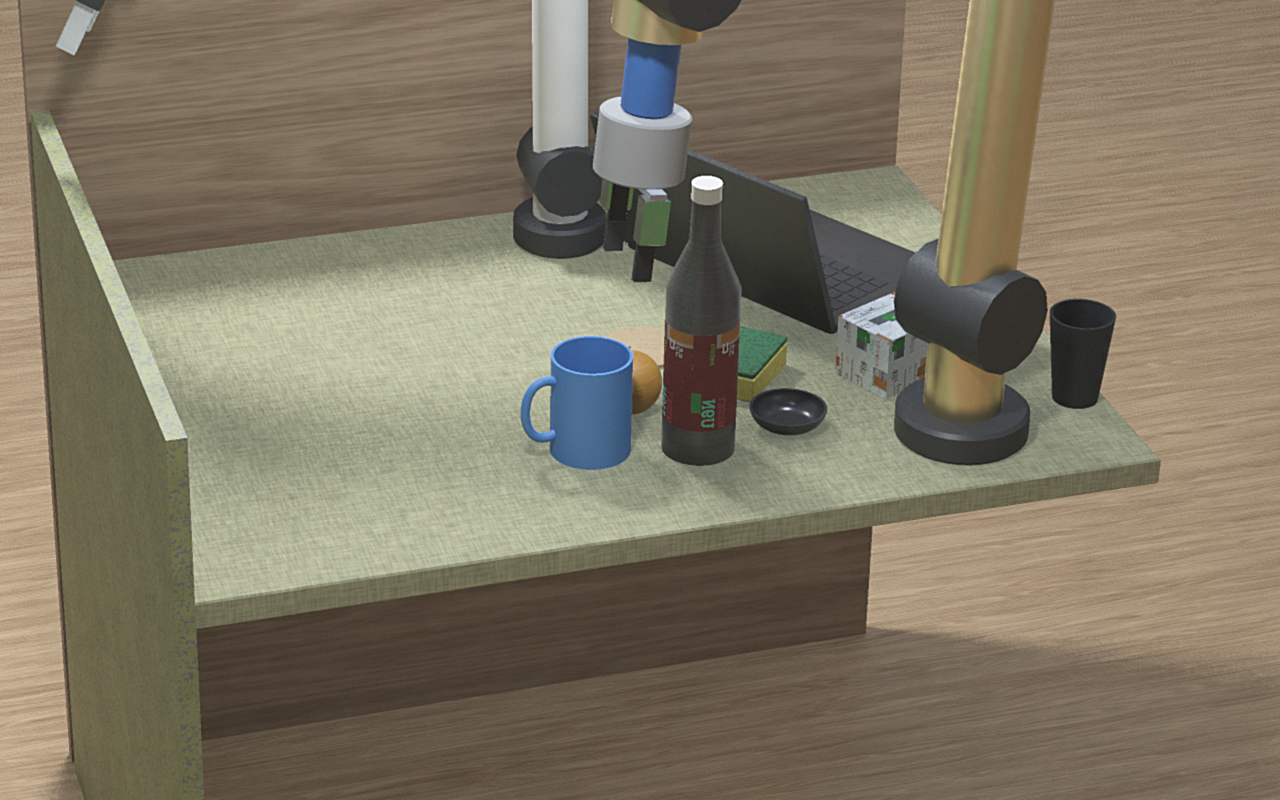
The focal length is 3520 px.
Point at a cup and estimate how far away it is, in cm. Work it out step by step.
Pixel: (1079, 350)
Edge pixels: (1082, 299), (1082, 408)
Apparent span = 408 - 299 = 109 px
True span: about 11.5 cm
Depth = focal length * true span / apparent span = 3520 * 11.5 / 109 = 371.4 cm
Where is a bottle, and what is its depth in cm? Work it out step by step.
Pixel: (701, 340)
Edge pixels: (665, 319), (739, 322)
Apparent span = sqrt((739 - 665)^2 + (322 - 319)^2) = 74 px
True span: about 7.4 cm
Depth = focal length * true span / apparent span = 3520 * 7.4 / 74 = 352.0 cm
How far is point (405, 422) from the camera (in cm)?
365.3
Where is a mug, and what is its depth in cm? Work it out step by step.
Pixel: (586, 403)
Edge pixels: (574, 467), (577, 337)
Apparent span = sqrt((577 - 574)^2 + (467 - 337)^2) = 130 px
True span: about 13.4 cm
Depth = focal length * true span / apparent span = 3520 * 13.4 / 130 = 362.8 cm
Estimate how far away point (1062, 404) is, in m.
3.713
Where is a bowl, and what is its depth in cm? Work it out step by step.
Pixel: (788, 411)
Edge pixels: (750, 412), (826, 412)
Apparent span = 826 - 750 = 76 px
True span: about 7.9 cm
Depth = focal length * true span / apparent span = 3520 * 7.9 / 76 = 365.9 cm
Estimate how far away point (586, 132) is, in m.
3.957
